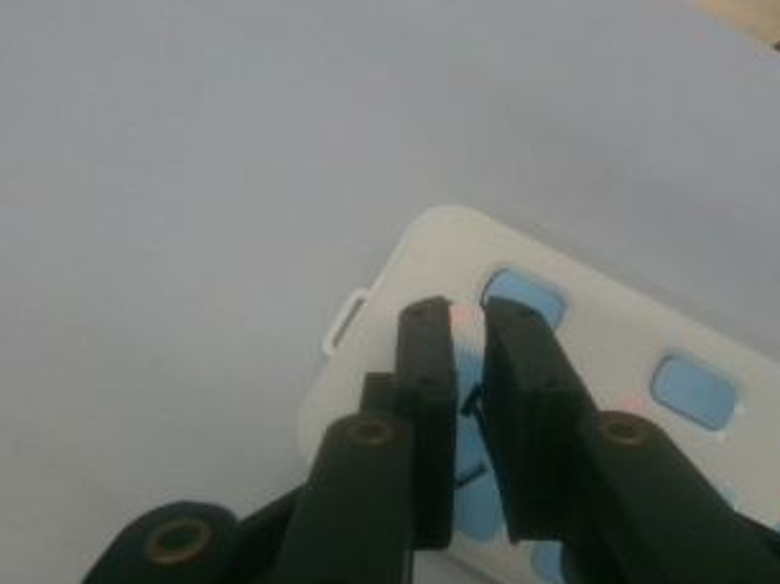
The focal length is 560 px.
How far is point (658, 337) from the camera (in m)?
0.12
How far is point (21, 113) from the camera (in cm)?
17.3
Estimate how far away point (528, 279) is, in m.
0.13
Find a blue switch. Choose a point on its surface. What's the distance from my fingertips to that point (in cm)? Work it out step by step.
Where the fingertips would meet: pixel (461, 338), depth ≈ 11.2 cm
Blue switch: pixel (694, 391), depth ≈ 12.2 cm
Ahead = object depth - fingertip depth = 12.2 - 11.2 = 1.0 cm
Right of the fingertips ≈ 5.3 cm
Down from the fingertips ≈ 1.2 cm
Total distance = √(ahead² + right² + down²) = √(1.0² + 5.3² + 1.2²) = 5.5 cm
